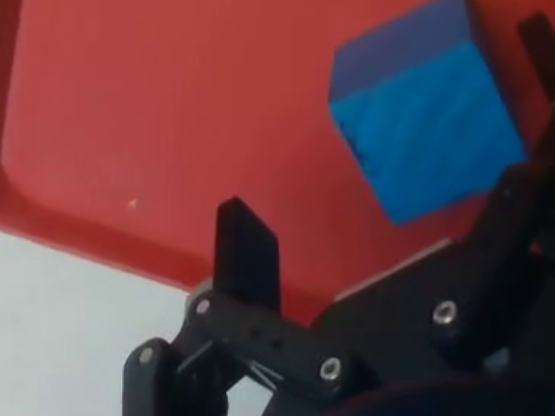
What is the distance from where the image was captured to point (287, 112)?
0.34 meters

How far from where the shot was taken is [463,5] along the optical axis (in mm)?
295

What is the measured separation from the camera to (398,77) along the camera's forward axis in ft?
0.92

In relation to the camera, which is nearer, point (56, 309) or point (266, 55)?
point (266, 55)

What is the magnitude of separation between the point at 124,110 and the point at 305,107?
6.9 cm

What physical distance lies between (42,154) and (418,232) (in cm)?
15.3

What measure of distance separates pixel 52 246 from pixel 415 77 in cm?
17.7

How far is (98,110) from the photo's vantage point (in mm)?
353

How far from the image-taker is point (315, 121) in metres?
0.34

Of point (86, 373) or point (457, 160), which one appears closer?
point (457, 160)

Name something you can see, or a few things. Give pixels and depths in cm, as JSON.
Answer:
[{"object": "tray", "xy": [150, 55], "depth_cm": 33.8}]

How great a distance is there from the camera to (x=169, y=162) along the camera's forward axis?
361 millimetres

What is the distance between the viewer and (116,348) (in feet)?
1.38

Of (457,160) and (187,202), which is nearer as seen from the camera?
(457,160)

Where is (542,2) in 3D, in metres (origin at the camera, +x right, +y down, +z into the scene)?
(0.088, -0.068, 0.312)

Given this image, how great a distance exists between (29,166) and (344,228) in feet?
0.42

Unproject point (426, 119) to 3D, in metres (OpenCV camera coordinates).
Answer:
(0.046, -0.027, 0.286)

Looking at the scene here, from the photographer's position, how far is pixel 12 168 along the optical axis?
370mm
